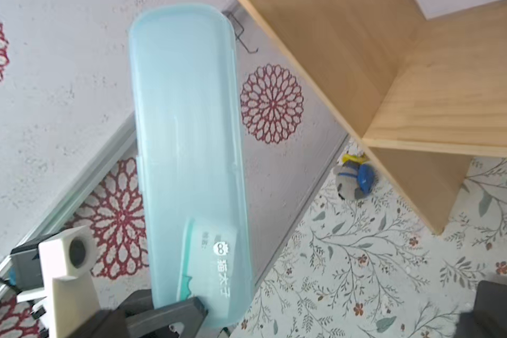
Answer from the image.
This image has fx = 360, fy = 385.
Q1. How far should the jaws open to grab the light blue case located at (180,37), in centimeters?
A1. Approximately 7.7 cm

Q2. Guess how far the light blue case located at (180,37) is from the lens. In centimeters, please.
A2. Approximately 25.2 cm

